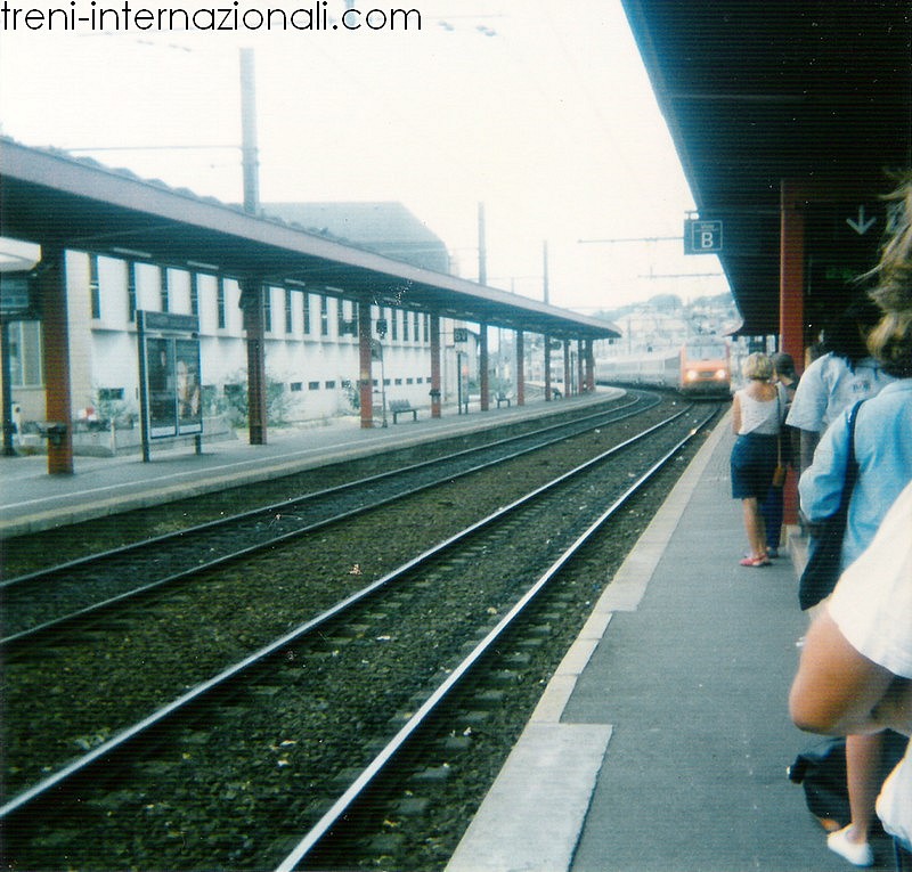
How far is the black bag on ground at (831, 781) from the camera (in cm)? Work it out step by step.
Edges: (902, 736), (823, 828)
True size ≈ 35.4 cm
Apparent size = √((902 - 823)² + (828 - 736)²) = 121 px
Focal length ≈ 1080 px
Depth = focal length × true size / apparent size = 1080 × 35.4 / 121 = 316.0 cm
